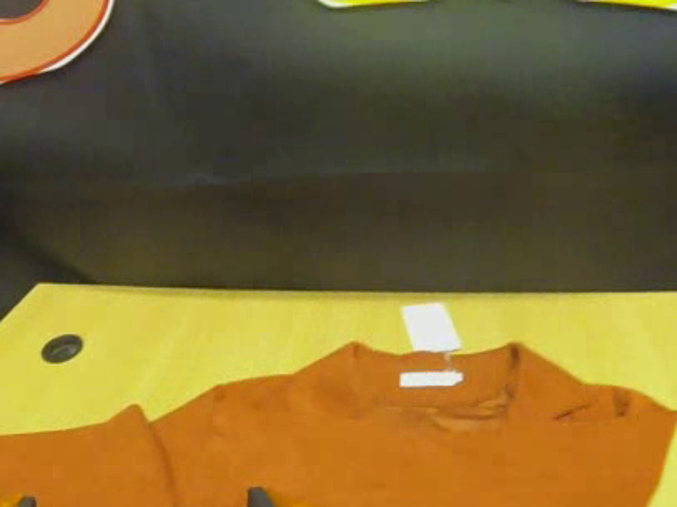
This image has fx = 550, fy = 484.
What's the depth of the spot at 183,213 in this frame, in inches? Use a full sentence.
In this image, the depth of the spot at 183,213 is roughly 22.2 inches.

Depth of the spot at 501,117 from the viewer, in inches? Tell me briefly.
The spot at 501,117 is at a depth of 18.7 inches.

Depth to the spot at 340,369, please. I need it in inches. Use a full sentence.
The picture puts the spot at 340,369 at a depth of 19.9 inches.

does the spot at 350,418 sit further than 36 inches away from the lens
nope

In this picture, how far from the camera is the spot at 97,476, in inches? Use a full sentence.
In camera coordinates, the spot at 97,476 has a depth of 15.5 inches.

